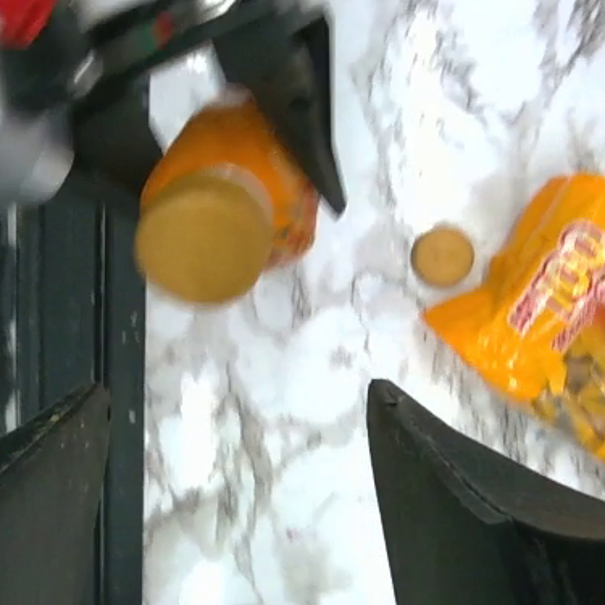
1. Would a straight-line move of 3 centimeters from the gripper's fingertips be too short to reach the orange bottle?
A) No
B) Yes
B
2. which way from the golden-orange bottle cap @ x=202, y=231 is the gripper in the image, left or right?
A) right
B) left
A
